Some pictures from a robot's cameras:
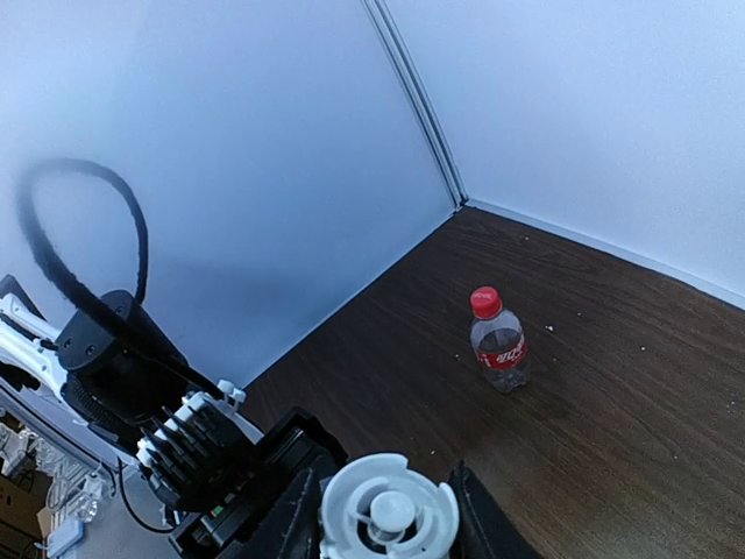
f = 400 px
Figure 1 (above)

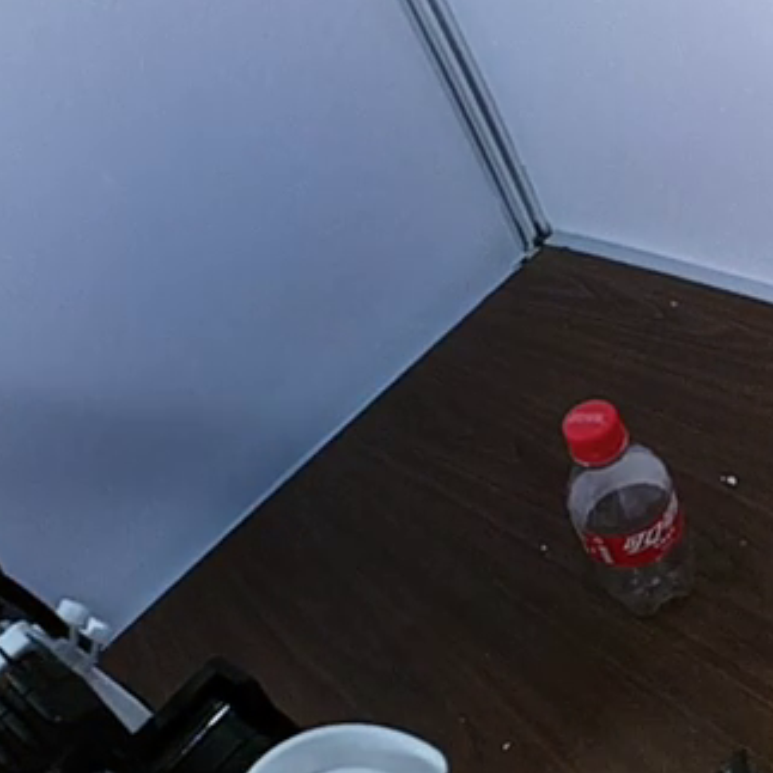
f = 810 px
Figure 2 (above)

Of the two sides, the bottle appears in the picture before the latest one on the right.
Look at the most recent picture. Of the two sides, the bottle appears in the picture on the right.
